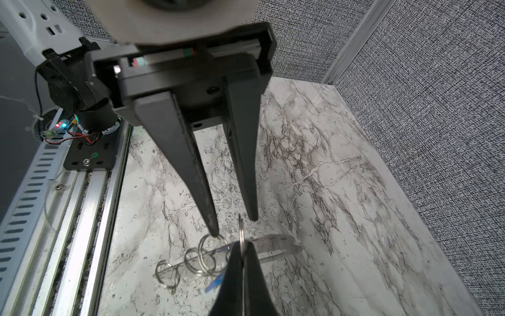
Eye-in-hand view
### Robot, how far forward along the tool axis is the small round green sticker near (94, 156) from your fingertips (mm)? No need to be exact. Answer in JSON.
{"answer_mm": 225}

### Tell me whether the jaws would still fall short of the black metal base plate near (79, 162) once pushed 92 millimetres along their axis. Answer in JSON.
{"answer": true}

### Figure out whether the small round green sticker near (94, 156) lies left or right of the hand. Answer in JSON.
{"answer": "left"}

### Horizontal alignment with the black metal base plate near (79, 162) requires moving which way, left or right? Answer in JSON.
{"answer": "left"}

